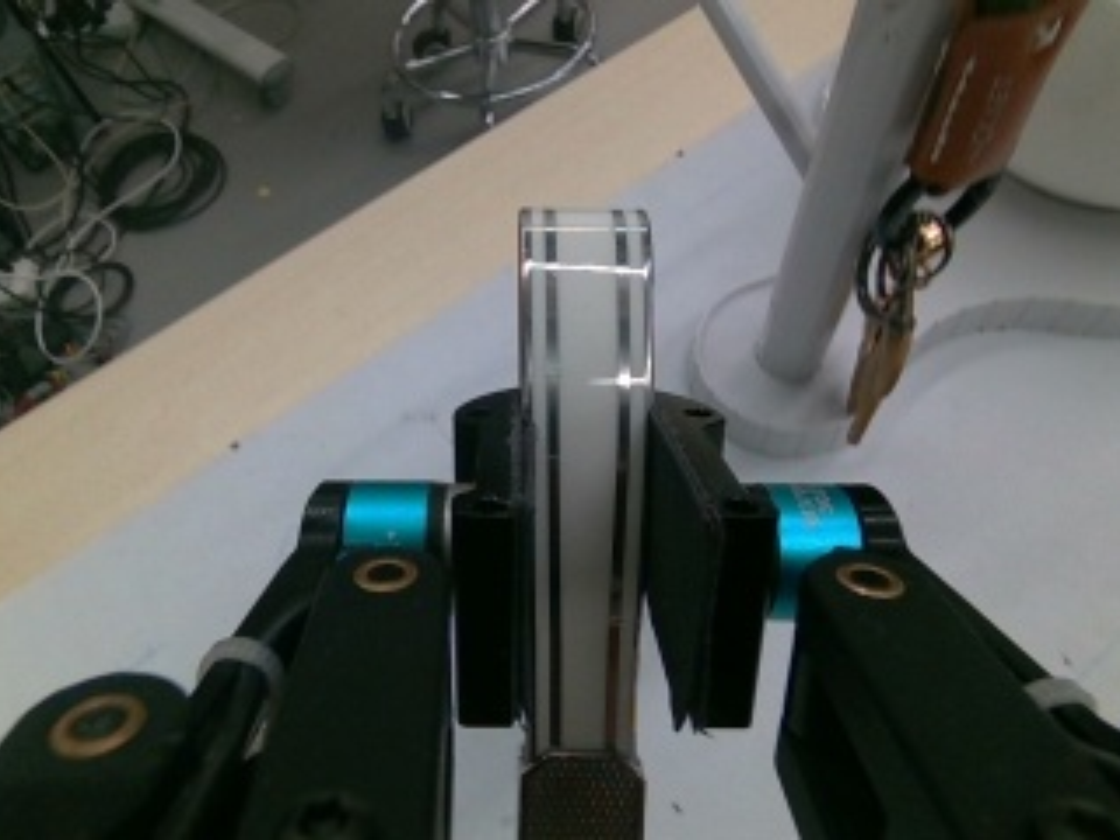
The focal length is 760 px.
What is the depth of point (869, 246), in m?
0.171
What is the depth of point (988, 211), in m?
0.246
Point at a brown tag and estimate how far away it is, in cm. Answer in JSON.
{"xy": [1006, 47], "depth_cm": 11.8}
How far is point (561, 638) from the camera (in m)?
0.097
